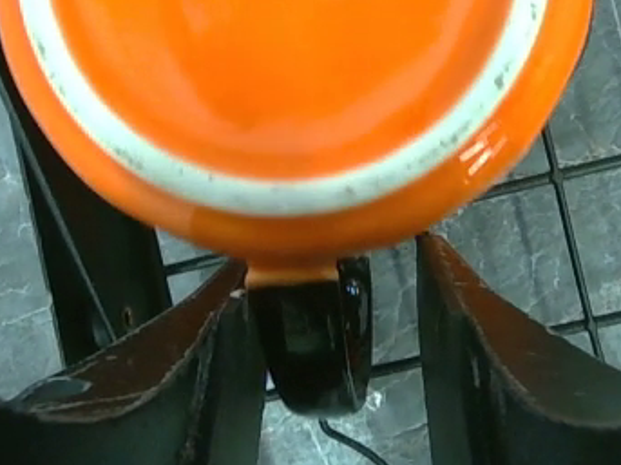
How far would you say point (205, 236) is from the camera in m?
0.098

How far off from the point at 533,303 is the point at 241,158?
0.418 ft

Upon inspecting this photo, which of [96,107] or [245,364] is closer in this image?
[96,107]

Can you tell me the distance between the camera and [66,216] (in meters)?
0.134

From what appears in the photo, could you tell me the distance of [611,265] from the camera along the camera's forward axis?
0.191 meters

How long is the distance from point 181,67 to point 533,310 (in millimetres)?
136

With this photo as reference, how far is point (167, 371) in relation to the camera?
0.083m

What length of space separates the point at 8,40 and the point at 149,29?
0.79 inches

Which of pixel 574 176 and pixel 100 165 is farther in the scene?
pixel 574 176

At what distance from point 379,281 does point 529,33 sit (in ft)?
0.403

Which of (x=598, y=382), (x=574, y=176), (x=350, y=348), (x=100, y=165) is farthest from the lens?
(x=574, y=176)

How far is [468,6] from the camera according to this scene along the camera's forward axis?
87 mm

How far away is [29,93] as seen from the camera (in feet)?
0.321

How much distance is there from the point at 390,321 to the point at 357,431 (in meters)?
0.033

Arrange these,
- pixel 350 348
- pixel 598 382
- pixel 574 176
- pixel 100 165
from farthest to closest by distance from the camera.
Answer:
pixel 574 176
pixel 350 348
pixel 100 165
pixel 598 382

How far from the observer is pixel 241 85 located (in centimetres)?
9.4

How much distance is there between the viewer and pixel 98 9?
0.094 meters

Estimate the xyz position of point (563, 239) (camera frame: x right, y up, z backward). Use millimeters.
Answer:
(70, -2, -193)

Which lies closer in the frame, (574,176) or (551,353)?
(551,353)

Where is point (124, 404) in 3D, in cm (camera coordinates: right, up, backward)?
(-1.8, -1.6, -7.1)

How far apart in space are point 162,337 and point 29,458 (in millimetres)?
48

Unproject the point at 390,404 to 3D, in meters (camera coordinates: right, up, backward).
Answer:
(0.023, -0.048, -0.204)

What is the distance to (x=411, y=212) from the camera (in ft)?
0.307
